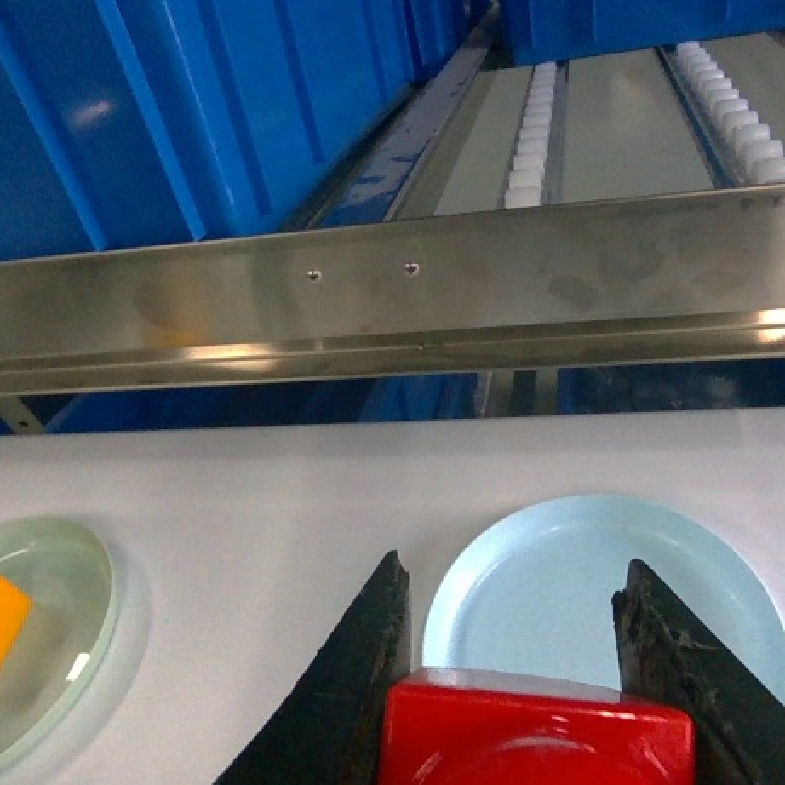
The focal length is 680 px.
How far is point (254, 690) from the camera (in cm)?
38.4
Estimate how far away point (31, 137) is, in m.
0.35
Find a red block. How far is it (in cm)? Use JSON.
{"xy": [537, 751], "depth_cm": 6.7}
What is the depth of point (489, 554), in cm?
41.1
